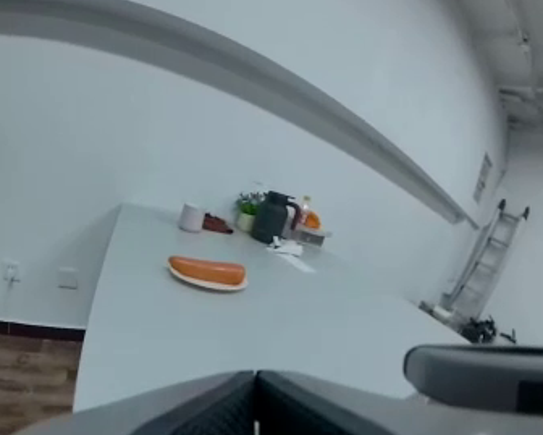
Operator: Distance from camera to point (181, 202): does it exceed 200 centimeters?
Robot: Nope.
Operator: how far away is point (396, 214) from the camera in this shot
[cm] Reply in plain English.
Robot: Looking through the camera, point (396, 214) is about 185 centimeters away.
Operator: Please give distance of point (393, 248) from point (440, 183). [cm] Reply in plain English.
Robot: The distance separating point (393, 248) and point (440, 183) is roughly 67 centimeters.
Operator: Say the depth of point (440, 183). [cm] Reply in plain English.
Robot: Point (440, 183) sits 185 centimeters from the camera.
